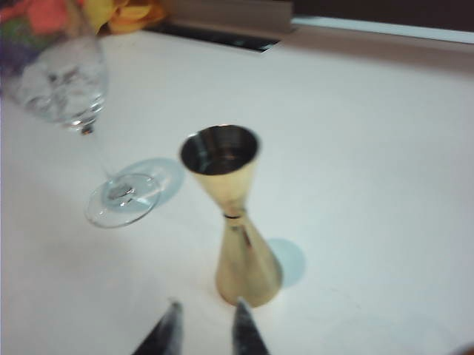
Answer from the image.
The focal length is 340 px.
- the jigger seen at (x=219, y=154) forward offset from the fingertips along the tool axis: 4.1 in
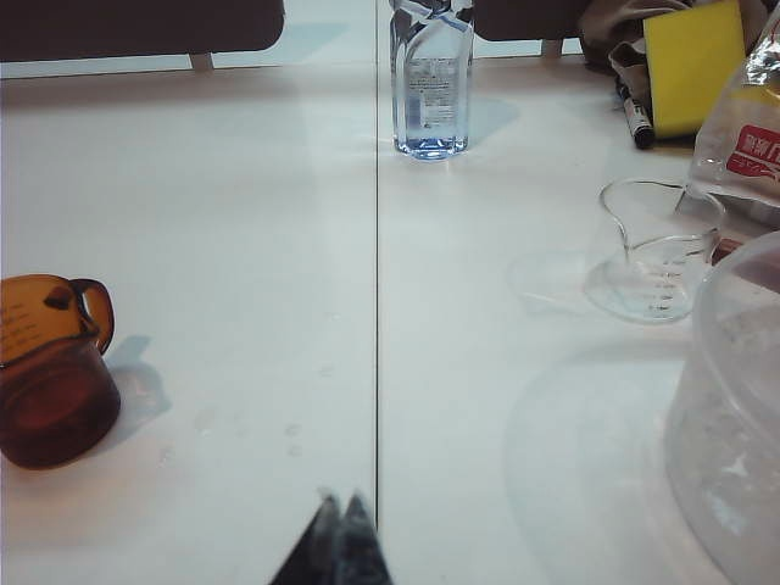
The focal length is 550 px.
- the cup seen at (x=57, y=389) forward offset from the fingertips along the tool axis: 4.0 in
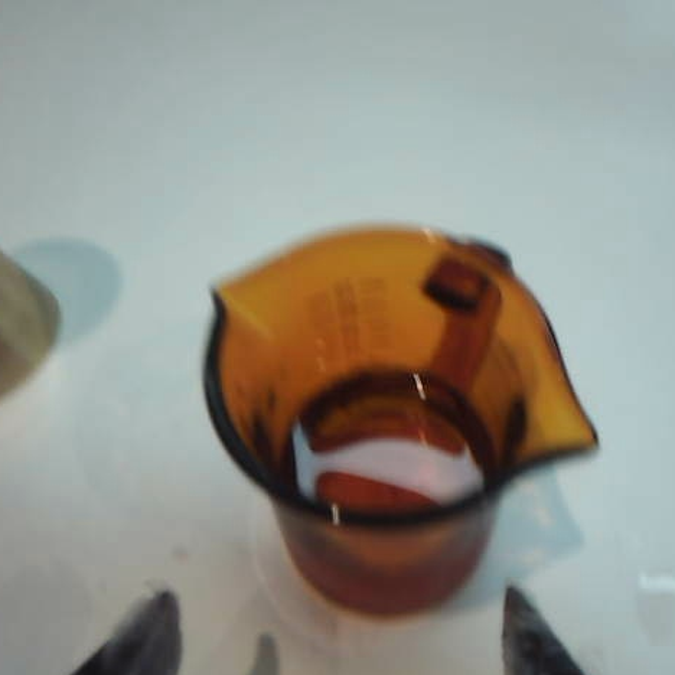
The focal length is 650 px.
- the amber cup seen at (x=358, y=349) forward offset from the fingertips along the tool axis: 2.4 in
